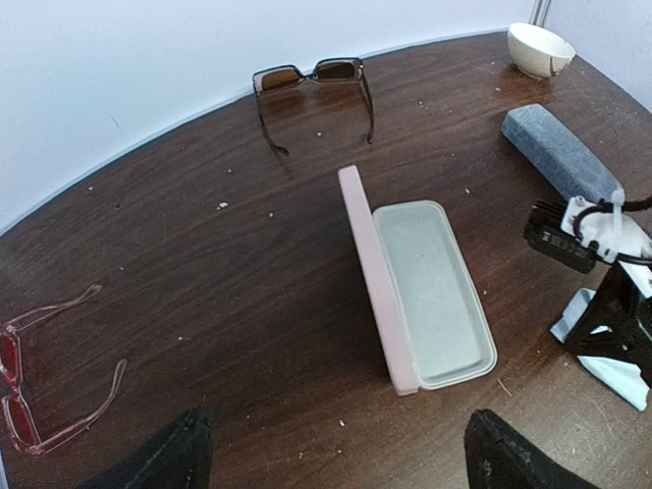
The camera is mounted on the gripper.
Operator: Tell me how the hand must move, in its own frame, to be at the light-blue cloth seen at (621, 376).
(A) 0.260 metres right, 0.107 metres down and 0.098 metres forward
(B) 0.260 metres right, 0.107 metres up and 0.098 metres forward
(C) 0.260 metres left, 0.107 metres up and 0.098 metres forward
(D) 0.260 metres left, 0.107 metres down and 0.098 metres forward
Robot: (A)
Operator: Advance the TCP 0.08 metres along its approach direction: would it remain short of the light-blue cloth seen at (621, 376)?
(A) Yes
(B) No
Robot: (A)
